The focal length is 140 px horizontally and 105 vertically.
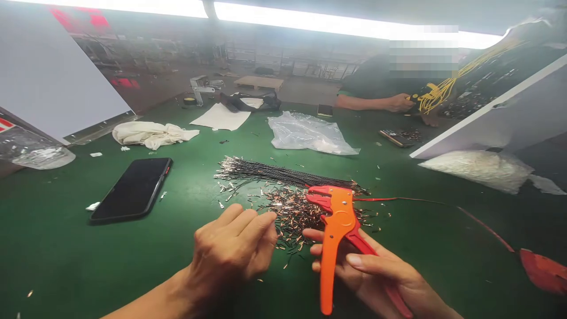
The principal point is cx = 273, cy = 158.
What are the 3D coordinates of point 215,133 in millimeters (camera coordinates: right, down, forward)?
(-193, -110, 464)

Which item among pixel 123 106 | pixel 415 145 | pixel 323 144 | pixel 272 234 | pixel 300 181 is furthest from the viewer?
pixel 415 145

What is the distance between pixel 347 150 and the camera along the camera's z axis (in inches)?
15.57

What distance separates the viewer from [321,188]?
0.229 metres

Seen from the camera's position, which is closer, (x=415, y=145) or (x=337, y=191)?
(x=337, y=191)

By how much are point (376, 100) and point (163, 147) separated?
0.945 meters

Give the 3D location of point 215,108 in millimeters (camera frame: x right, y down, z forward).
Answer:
(-260, -295, 626)

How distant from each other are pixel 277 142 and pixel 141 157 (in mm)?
349

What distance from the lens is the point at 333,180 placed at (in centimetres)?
33.0

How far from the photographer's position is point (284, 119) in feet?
1.558

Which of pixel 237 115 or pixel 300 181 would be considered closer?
pixel 300 181

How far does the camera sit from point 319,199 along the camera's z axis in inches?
8.49

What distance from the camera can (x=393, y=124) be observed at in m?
0.675

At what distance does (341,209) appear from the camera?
201mm

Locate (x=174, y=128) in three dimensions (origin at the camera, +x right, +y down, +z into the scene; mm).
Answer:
(-290, -114, 407)

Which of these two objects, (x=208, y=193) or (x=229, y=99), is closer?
(x=208, y=193)

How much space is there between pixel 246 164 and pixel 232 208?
19.0 cm

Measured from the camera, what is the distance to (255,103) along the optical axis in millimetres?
689

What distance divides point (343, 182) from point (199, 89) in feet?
2.339

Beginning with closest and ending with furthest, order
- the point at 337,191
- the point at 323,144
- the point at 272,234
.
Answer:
the point at 272,234, the point at 337,191, the point at 323,144

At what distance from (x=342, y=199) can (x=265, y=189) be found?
0.502ft

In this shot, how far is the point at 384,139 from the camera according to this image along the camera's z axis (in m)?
0.543

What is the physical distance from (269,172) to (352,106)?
74.0 centimetres
